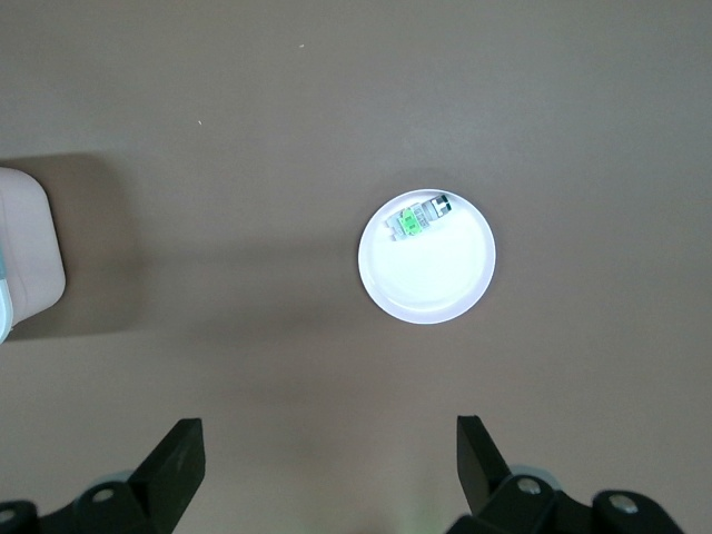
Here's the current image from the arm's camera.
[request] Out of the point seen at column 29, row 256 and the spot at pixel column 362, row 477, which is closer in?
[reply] point seen at column 29, row 256
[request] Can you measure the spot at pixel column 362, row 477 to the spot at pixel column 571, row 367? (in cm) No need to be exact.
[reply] 36
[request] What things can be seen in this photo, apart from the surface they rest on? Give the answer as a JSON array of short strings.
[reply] ["white plate", "small clear and green item with a dark end", "partly visible white container with a light blue part", "two black gripper fingers"]
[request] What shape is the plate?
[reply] Round, like a circle
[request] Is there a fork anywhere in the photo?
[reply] No, there is no fork in view.
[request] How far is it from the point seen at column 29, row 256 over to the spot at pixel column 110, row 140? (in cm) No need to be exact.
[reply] 18
